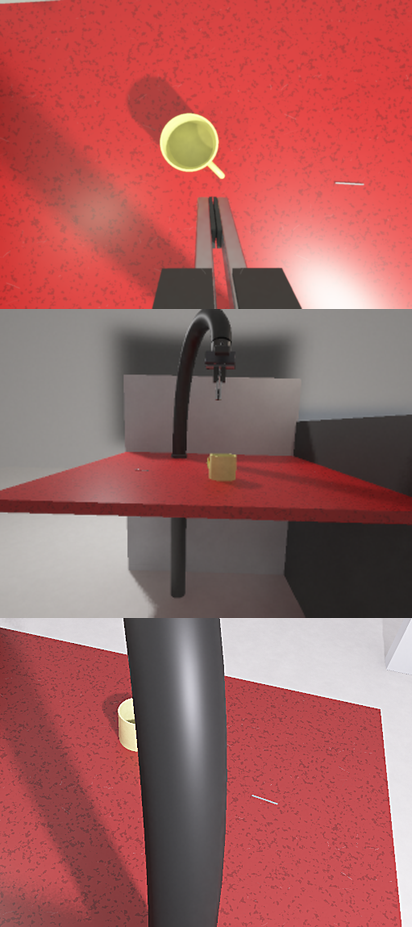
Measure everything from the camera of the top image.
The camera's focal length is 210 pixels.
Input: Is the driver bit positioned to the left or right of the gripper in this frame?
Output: right
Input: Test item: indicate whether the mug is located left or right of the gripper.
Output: left
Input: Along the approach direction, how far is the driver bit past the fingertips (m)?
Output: 0.25 m
